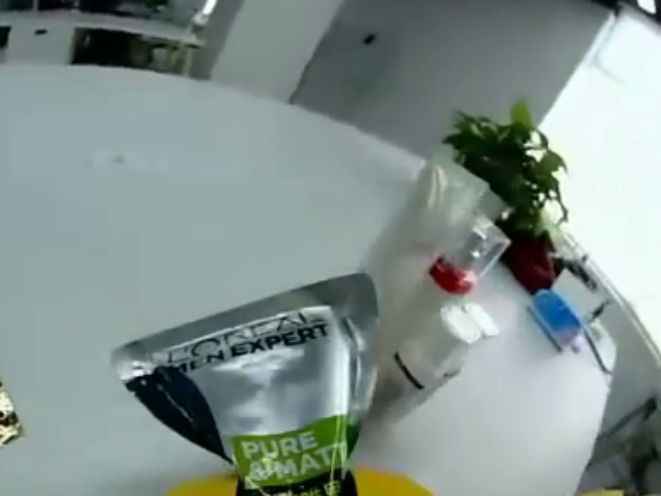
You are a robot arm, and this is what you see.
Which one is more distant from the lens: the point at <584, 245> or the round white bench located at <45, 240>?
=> My answer is the point at <584, 245>.
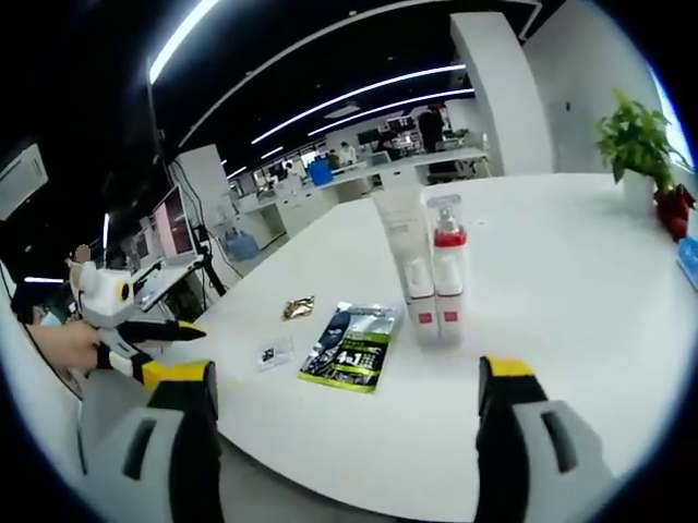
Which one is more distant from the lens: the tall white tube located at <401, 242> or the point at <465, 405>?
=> My answer is the tall white tube located at <401, 242>.
